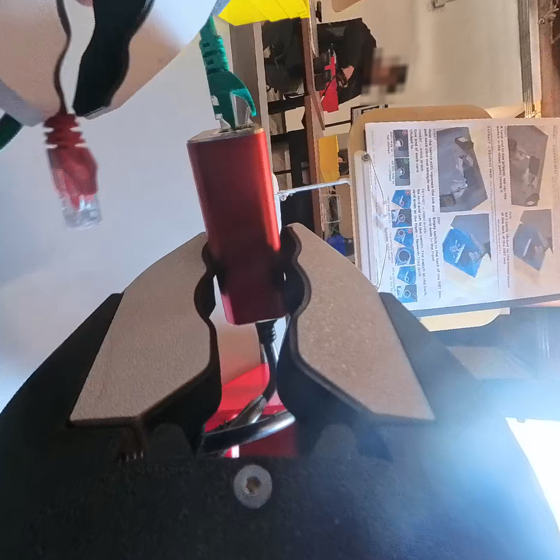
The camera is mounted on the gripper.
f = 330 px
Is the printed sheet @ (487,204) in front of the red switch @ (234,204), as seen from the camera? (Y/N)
N

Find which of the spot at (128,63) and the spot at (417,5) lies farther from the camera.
spot at (417,5)

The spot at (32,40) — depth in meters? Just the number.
0.063

